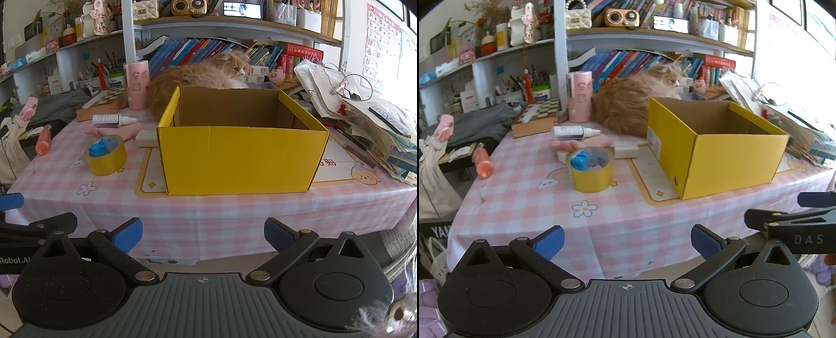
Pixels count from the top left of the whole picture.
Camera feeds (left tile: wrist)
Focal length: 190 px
### Distance, the table at pixel 235,208 to pixel 290,212? Answer in inches. Round it. Say it as you would aloud.
four inches

### Compute the depth of the table at pixel 235,208 in camera coordinates. Answer in inches. Round it. Say it as you would aloud.
twelve inches

### What is the depth value of pixel 227,103? Answer in inches. Round it. Say it as you would aloud.
seventeen inches

### Along the viewing direction, how far away is pixel 121,53? Answer in inches. Round it. Say it as you would aloud.
thirty-three inches

### Tell me if pixel 290,212 is nearer to the camera than 20 inches. Return a boolean.
true

### Nearer to camera: pixel 263,96, or pixel 233,26?
pixel 263,96

